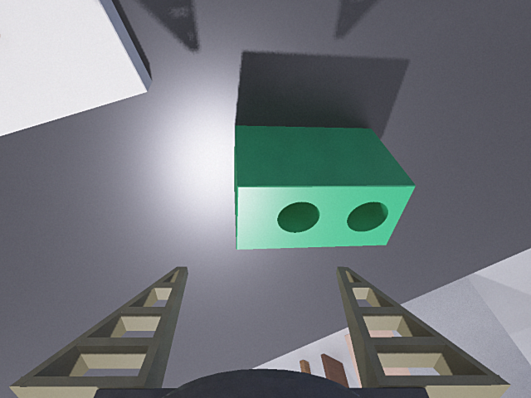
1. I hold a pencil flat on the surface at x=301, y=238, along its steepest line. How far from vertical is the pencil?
approximately 90°
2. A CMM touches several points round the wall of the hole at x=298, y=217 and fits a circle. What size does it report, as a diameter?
approximately 2.3 cm
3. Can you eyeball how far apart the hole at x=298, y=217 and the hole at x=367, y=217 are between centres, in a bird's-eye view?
approximately 3.8 cm
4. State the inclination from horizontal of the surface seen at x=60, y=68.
approximately 0°
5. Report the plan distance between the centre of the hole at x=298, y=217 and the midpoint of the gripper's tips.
approximately 2.2 cm
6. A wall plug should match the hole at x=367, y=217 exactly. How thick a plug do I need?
approximately 2.3 cm
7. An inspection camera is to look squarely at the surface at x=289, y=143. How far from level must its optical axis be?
approximately 0°
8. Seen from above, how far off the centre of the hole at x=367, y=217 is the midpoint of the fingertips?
approximately 6.1 cm
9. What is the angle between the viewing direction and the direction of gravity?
approximately 41°
